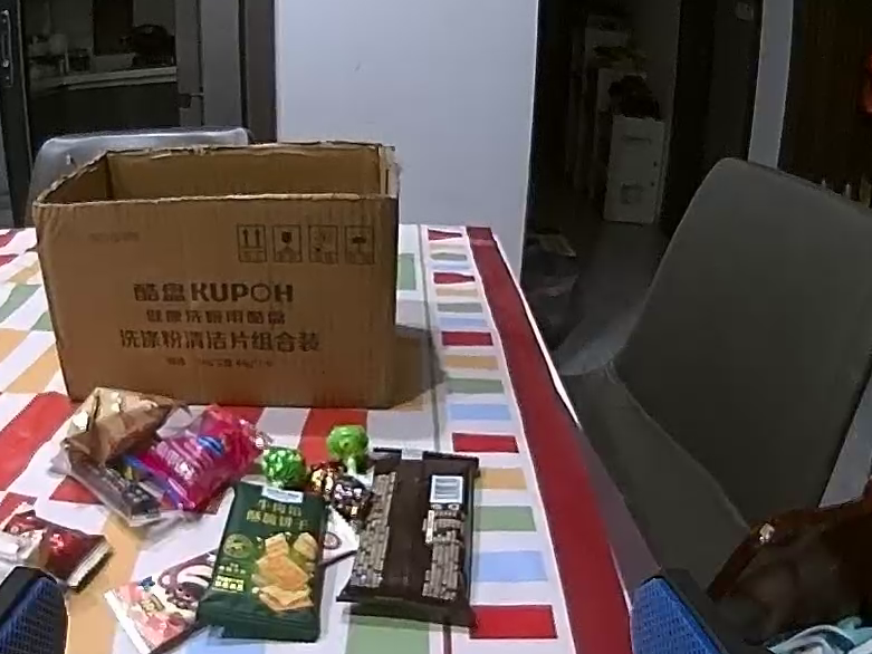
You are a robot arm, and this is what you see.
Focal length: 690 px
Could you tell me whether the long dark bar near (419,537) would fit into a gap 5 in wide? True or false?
True
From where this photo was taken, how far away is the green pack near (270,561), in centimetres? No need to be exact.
Approximately 31 cm
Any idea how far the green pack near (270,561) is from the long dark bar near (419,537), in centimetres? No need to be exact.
Approximately 7 cm
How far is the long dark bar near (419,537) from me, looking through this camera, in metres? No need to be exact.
Approximately 0.33 m
